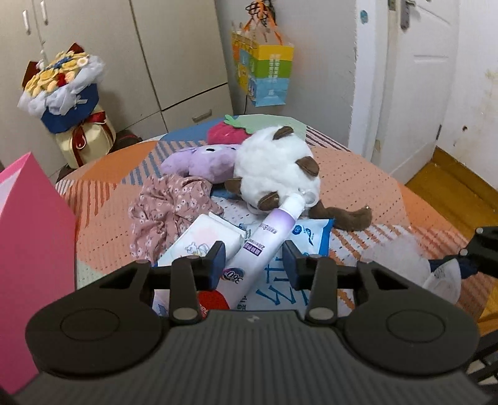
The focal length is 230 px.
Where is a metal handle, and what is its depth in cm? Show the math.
Location: (203, 116)
Endpoints: (192, 121), (212, 112)
Span in pixels = √((212 - 192)² + (121 - 112)²) = 22 px
Physical span ≈ 10.0 cm
Distance from the camera = focal length × physical span / span in pixels = 230 × 10.0 / 22 = 104.5 cm
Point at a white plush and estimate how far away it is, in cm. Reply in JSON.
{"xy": [267, 168], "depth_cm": 18.3}
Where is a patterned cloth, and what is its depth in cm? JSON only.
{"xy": [168, 203], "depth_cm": 20.5}
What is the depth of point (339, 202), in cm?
22.8
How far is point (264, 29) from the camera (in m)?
0.585
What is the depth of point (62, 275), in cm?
15.8
